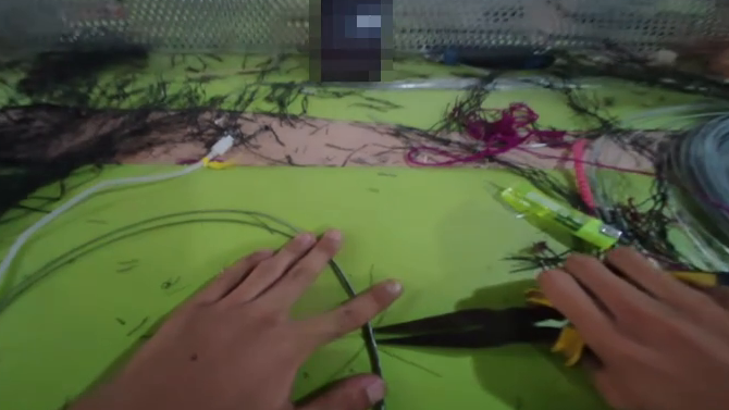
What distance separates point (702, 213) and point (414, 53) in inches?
14.40

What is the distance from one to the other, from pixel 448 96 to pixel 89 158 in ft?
1.256

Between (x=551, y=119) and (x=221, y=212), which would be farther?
(x=551, y=119)

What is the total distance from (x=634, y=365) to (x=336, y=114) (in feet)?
1.030

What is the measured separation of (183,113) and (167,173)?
0.352 feet

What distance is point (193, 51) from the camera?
0.409 meters

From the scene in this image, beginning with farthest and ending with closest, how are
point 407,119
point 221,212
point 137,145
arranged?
point 407,119 > point 137,145 > point 221,212

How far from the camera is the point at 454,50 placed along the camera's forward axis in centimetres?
45.3

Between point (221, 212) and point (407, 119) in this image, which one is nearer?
point (221, 212)

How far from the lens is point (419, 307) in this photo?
24.9 centimetres

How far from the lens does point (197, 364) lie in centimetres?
18.0

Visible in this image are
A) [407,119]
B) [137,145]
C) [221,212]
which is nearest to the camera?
[221,212]

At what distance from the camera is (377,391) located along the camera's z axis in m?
0.213

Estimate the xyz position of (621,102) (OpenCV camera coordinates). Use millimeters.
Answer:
(293, -160, 436)

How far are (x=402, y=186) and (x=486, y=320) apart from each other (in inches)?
5.19

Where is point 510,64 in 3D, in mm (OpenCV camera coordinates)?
(190, -244, 459)

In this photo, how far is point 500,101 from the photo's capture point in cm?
40.4

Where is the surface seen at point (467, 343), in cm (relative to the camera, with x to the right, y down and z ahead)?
(5.6, 10.2, 24.0)

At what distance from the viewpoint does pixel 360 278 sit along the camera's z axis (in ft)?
0.845

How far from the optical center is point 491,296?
0.867 feet

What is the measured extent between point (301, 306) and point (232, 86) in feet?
1.044

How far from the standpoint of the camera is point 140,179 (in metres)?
0.275
